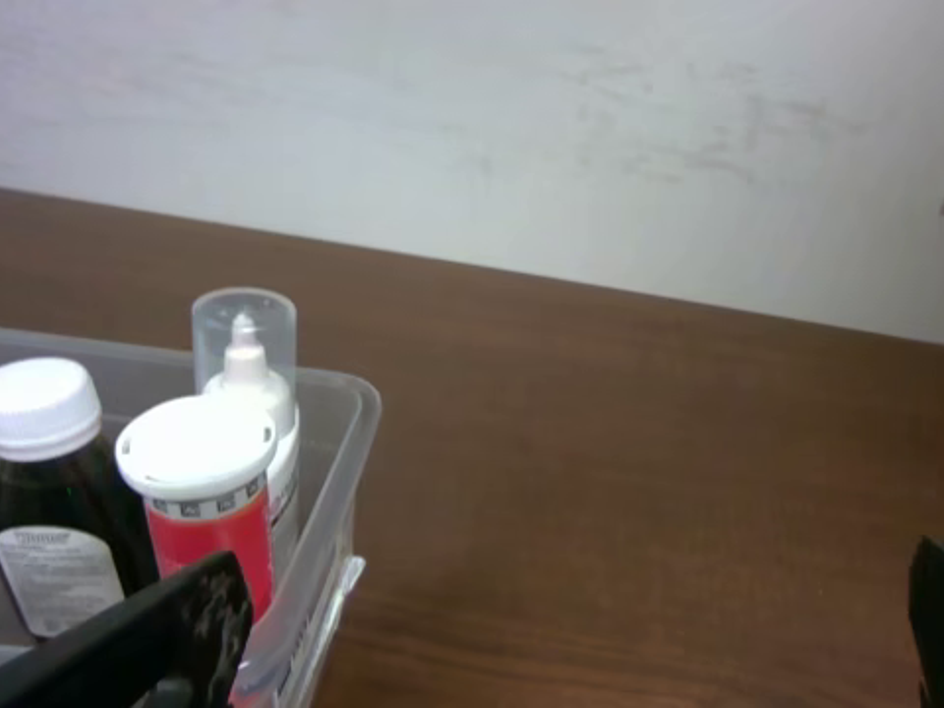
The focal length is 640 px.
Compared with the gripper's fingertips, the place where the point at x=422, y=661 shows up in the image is lower.
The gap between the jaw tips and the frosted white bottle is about 14.6 centimeters.
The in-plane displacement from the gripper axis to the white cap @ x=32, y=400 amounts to 15.7 centimeters to the left and 2.1 centimeters down.
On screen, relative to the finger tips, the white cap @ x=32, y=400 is higher.
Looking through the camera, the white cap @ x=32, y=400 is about 18.9 centimeters away.
